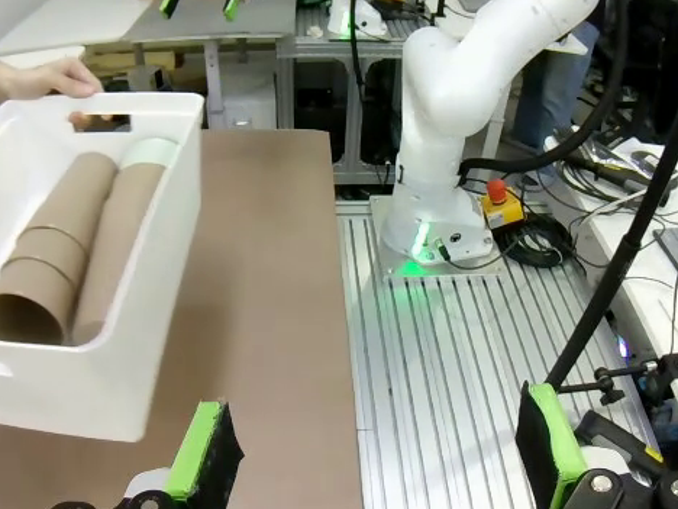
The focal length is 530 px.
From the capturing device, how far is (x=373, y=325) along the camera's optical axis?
0.89 meters

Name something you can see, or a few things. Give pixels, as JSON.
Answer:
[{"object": "green cup", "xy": [151, 152]}]

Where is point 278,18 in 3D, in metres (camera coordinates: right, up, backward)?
(-0.207, 0.827, -1.711)

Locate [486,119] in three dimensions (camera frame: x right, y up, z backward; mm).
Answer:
(224, 204, -761)

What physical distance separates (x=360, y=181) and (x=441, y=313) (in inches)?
56.64

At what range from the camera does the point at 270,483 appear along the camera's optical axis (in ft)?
1.75

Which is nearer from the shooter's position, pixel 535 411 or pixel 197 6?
pixel 535 411

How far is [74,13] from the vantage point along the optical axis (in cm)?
191.6

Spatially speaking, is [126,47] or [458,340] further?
[126,47]

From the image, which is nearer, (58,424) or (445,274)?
(58,424)

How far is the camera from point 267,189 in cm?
91.2

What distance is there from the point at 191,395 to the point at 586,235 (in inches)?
32.47

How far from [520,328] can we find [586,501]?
86.4 cm

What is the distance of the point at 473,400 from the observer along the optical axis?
2.574 ft

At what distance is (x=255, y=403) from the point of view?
606mm

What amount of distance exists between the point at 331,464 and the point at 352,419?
0.210 feet

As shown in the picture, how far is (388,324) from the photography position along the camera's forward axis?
2.922 feet

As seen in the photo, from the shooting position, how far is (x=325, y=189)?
92.3 cm
